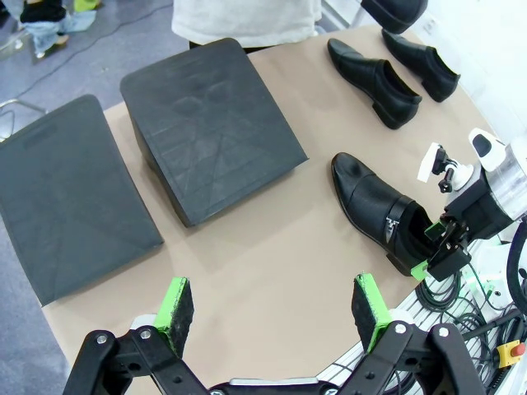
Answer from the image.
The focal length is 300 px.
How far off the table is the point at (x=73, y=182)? 9.5 cm.
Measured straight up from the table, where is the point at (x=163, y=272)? 0.0 cm.
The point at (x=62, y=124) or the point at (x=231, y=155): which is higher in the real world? The point at (x=62, y=124).
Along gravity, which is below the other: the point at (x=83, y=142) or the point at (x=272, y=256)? The point at (x=272, y=256).
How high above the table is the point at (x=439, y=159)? 23.1 cm.
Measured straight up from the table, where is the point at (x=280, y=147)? 6.7 cm.
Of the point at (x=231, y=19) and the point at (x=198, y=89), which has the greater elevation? The point at (x=198, y=89).
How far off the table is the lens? 46.6 cm.
